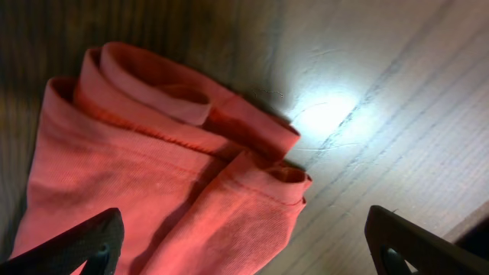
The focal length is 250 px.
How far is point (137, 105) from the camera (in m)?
0.098
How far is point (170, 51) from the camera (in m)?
0.105
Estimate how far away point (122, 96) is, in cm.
9.4
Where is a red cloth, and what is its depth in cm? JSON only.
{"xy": [158, 148], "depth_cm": 11.1}
